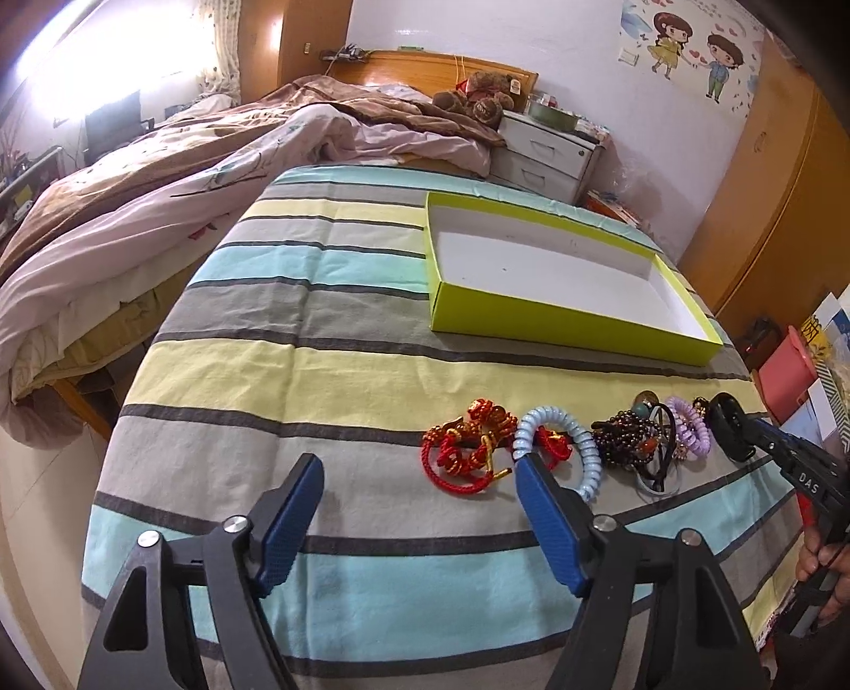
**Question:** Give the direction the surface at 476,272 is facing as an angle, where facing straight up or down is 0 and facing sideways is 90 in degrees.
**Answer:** 3

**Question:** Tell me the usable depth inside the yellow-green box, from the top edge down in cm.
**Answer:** 3

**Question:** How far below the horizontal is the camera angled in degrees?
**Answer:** 45

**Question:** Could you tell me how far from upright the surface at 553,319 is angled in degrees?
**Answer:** 4

